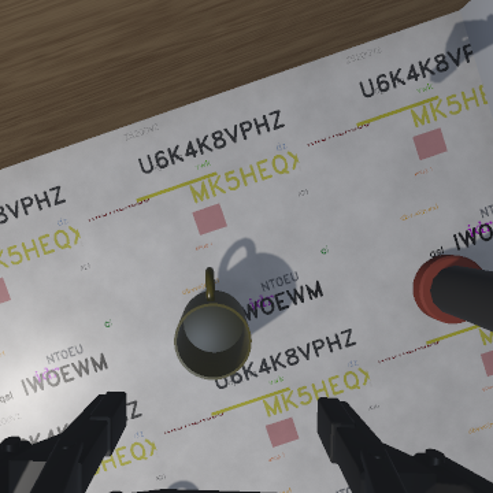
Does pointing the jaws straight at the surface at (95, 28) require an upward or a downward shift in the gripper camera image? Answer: Up
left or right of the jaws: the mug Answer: Left
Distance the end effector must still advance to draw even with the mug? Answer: 368 millimetres
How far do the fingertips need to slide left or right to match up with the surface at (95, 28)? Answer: 94 millimetres left
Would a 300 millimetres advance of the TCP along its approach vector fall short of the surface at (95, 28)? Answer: No
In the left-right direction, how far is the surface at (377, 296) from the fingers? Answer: 207 millimetres right
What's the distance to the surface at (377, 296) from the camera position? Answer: 508 millimetres
